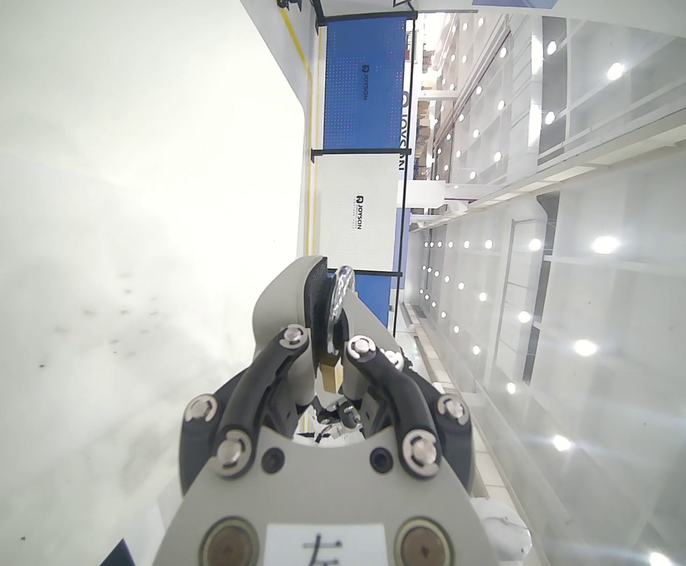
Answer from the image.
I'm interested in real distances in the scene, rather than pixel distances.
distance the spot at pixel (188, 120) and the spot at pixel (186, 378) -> 287mm
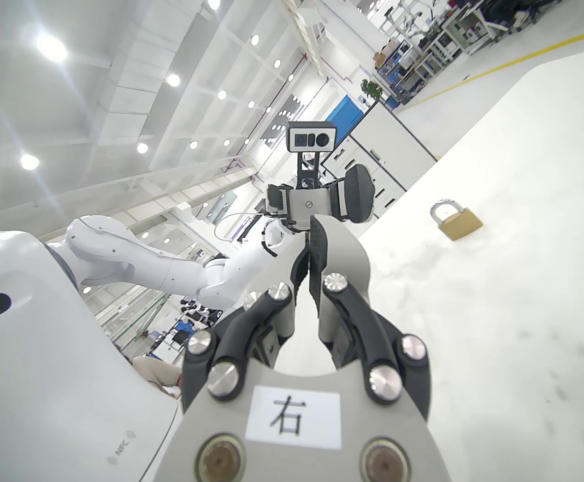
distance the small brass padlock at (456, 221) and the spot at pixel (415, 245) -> 98mm
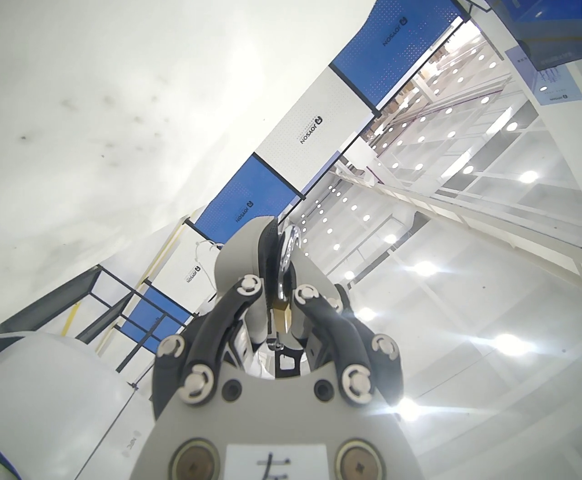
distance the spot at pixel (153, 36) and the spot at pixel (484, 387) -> 8544mm
